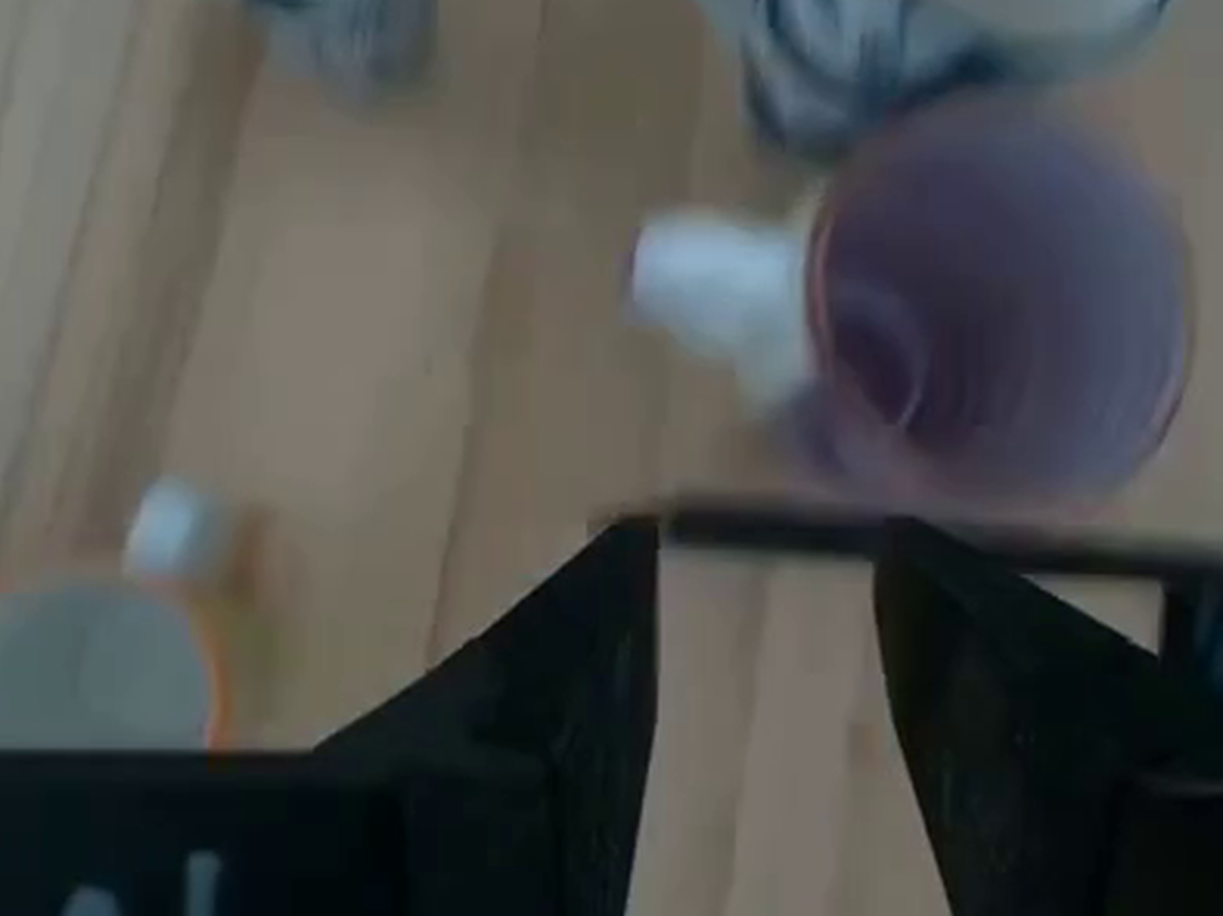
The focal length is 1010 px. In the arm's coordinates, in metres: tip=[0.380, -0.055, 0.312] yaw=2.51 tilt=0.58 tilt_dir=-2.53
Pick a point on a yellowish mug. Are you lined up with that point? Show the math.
Yellowish mug: pixel (60, 669)
Where the gripper would land: (563, 593)
Offset right in the picture ~ -0.154 m
Offset up in the picture ~ -0.023 m
Picture right, in the arm's axes = (cos(yaw), sin(yaw)) = (cos(2.51), sin(2.51)) = (-0.807, 0.590)
Picture up, in the arm's axes = (-sin(yaw), cos(yaw)) = (-0.590, -0.807)
Move = offset right * picture right + offset up * picture up = -0.154 * (-0.807, 0.590) + (-0.023) * (-0.590, -0.807) = (0.138, -0.072) m
Target = tip + move = (0.380, -0.055) + (0.138, -0.072) = (0.518, -0.127) m
Distance to move = sqrt(0.138**2 + (-0.072)**2) = 0.156 m
Lined up (within 0.02 m)? 0.156 >= 0.02, so no
